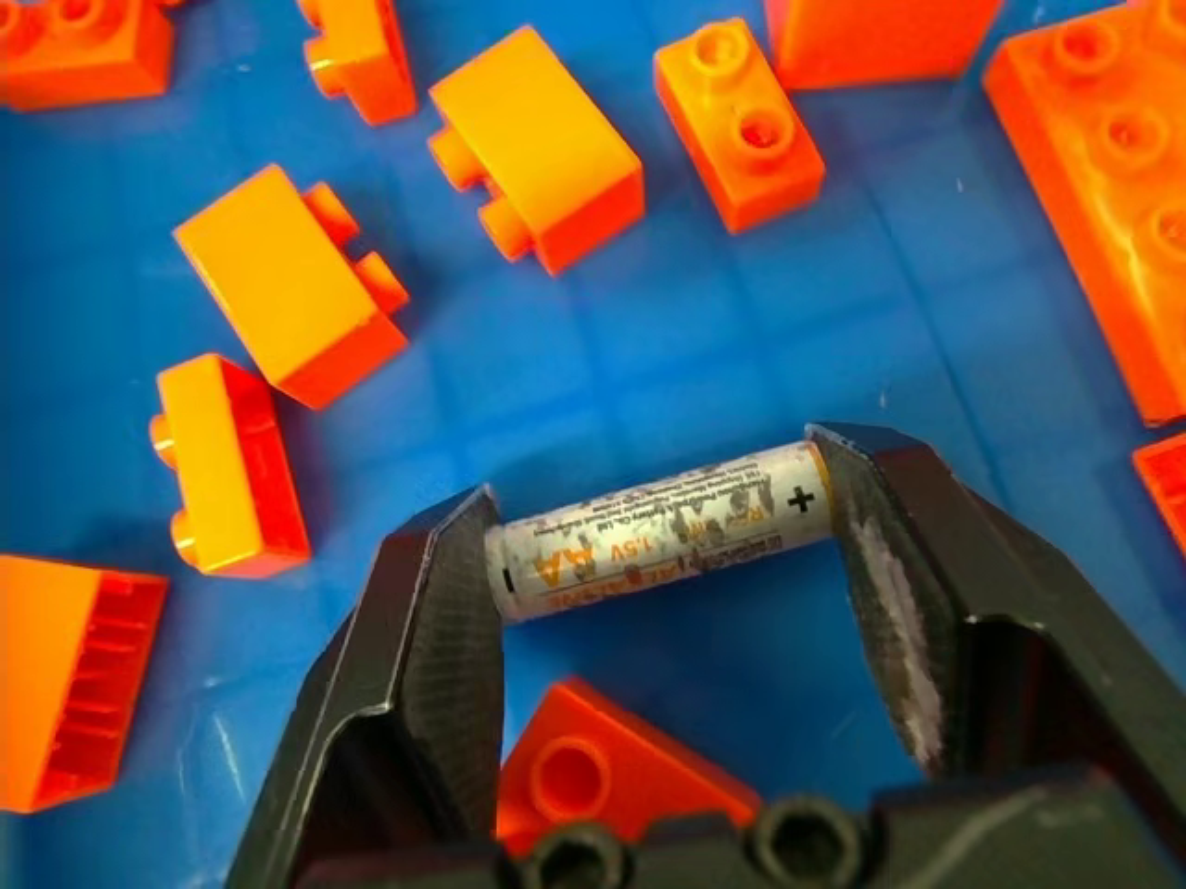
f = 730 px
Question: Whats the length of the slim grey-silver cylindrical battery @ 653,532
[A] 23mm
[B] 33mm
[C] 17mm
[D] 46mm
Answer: [D]

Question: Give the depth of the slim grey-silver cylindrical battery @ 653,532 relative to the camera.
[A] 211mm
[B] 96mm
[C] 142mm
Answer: [B]

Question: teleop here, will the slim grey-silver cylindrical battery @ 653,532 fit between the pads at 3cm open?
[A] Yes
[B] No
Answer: [A]

